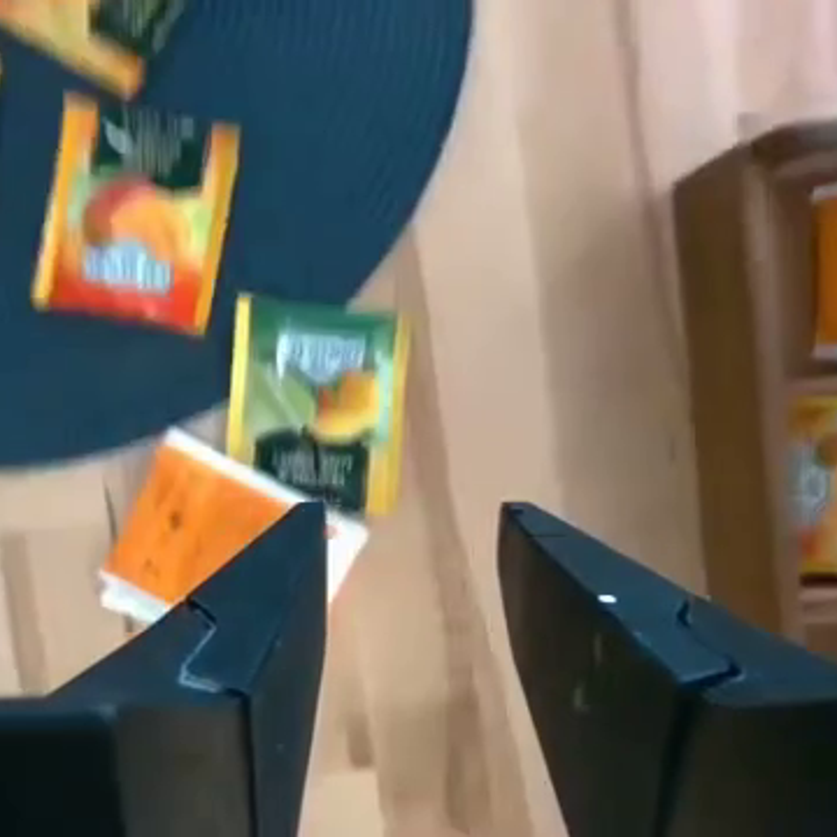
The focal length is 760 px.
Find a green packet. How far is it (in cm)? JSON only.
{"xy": [315, 401], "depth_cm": 28.3}
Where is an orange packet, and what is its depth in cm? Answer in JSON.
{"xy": [210, 519], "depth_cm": 27.7}
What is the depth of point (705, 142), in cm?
29.5
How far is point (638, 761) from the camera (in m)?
0.07
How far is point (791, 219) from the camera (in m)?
0.29
